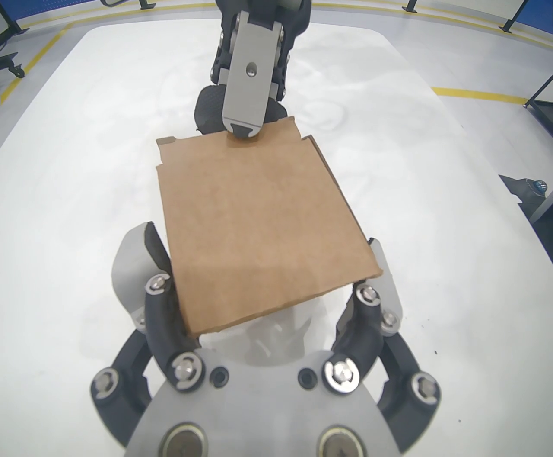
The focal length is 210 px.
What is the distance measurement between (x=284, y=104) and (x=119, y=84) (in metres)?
0.230

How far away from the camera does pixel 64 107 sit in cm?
24.4

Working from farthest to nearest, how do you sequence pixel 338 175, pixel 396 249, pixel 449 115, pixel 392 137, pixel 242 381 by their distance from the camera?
pixel 449 115 > pixel 392 137 > pixel 338 175 > pixel 396 249 > pixel 242 381

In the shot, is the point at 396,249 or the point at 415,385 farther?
the point at 396,249

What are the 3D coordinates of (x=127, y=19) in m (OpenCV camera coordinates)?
(-1.337, -2.069, 1.806)

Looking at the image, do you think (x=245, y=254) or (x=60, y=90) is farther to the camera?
(x=60, y=90)

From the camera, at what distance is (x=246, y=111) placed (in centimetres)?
10.6

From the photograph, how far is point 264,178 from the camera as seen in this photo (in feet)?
0.326

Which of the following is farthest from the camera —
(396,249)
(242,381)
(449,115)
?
(449,115)

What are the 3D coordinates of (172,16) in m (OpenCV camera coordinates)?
(-0.871, -2.043, 1.802)

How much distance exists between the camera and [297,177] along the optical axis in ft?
0.330

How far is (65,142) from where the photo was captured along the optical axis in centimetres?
21.6

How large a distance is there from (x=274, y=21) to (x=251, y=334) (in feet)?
0.600

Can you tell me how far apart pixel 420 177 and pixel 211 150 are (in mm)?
228

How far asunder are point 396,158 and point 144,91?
32.7 centimetres

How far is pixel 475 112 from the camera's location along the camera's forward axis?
1.264 metres

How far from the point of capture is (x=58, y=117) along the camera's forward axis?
0.771 ft

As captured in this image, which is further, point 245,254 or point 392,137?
point 392,137

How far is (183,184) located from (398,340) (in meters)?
0.112

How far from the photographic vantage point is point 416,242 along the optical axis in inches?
7.20

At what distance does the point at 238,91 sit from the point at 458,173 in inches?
10.61

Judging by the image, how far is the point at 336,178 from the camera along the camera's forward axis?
8.33 inches

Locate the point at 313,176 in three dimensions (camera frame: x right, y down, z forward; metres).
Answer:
(0.024, -0.027, 0.101)
